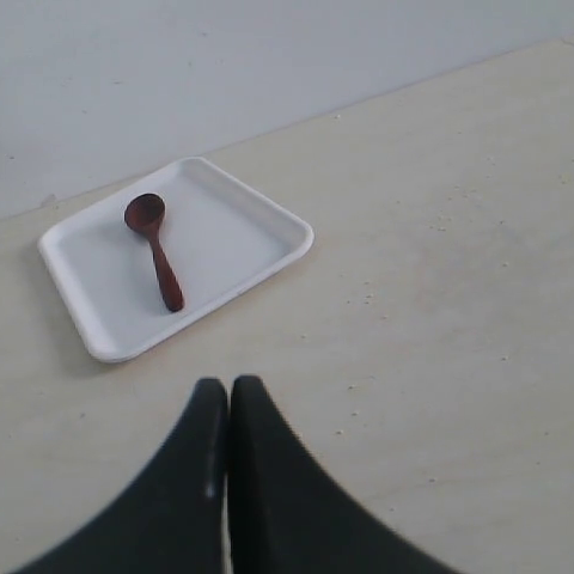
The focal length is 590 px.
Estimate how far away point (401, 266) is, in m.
0.42
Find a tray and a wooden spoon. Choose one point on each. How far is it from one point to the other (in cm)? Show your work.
Tray: at (234, 233), depth: about 52.1 cm
Wooden spoon: at (159, 262), depth: about 50.0 cm
Offset in the image plane: about 6.9 cm
Depth offset = 52.1 - 50.0 = 2.1 cm
Total distance = sqrt(offset in the image plane^2 + depth offset^2) = sqrt(6.9^2 + 2.1^2) = 7.2 cm
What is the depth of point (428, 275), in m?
0.41
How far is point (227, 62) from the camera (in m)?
0.63
